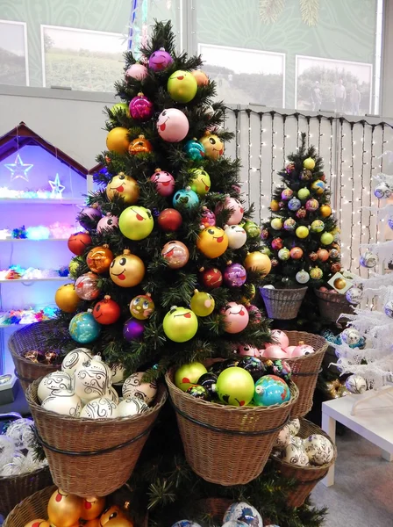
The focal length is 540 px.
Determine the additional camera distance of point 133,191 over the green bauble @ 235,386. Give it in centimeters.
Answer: about 26 cm
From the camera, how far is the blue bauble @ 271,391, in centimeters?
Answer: about 142 cm
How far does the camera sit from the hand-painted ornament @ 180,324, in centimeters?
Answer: about 153 cm
